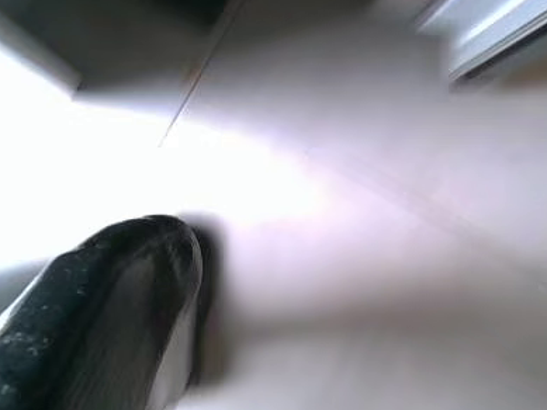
In this image, the depth of the spot at pixel [51, 176] is roughly 61.0 cm.
The range from the camera to the spot at pixel [206, 172] is 62.1 cm.
The distance from the camera to the spot at pixel [388, 252] exceeds that to the spot at pixel [156, 348] by 53.9 cm.
In the real scene, the spot at pixel [388, 252] and the spot at pixel [206, 172] are separated by 22.0 cm, point to point.
In this image, the depth of the spot at pixel [376, 271] is roughly 62.9 cm.
